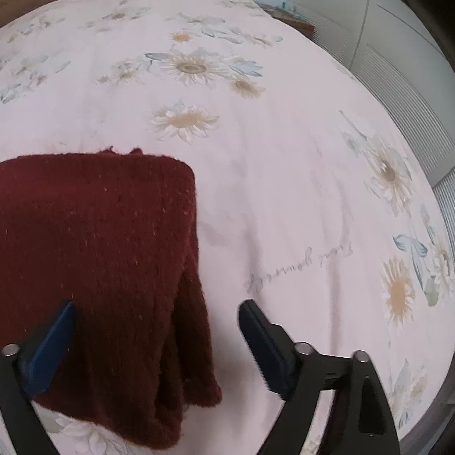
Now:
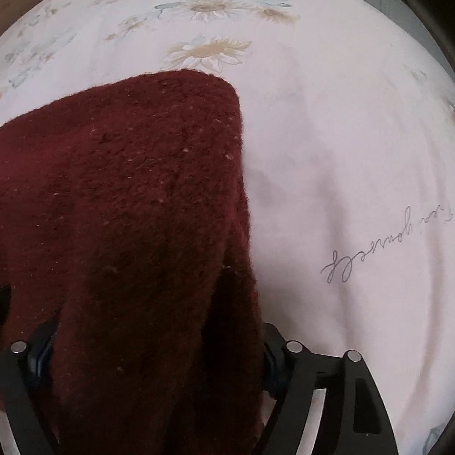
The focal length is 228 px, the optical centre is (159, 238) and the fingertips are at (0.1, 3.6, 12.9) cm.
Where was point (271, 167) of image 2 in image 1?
[215, 221]
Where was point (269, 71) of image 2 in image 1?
[226, 146]
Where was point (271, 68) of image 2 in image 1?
[228, 143]
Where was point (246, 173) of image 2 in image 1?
[199, 224]
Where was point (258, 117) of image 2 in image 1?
[211, 184]
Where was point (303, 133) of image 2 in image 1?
[240, 197]
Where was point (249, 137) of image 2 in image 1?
[203, 198]
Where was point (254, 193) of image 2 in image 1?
[202, 236]
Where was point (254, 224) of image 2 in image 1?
[201, 255]
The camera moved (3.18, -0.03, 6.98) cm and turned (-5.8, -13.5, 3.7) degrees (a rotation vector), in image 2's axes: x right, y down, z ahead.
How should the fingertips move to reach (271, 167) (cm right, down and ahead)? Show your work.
Same point in image 1: (215, 221)
Lens distortion: too large to triangulate
Depth by eye ≈ 11.5 cm
Right of the camera ≈ 6.5 cm
Down from the camera ≈ -4.1 cm
Offset = (right, down, depth) − fingertips = (6.5, -4.1, 11.5) − (0.1, 3.6, 12.9) = (6.4, -7.7, -1.4) cm
If I closed now, would that point be between the fingertips? no
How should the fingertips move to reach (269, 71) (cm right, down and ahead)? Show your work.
Same point in image 1: (226, 146)
Lens distortion: too large to triangulate
Depth by eye ≈ 12.8 cm
Right of the camera ≈ 8.7 cm
Down from the camera ≈ -13.2 cm
Offset = (right, down, depth) − fingertips = (8.7, -13.2, 12.8) − (0.1, 3.6, 12.9) = (8.6, -16.8, -0.1) cm
If I closed now, would that point be between the fingertips? no
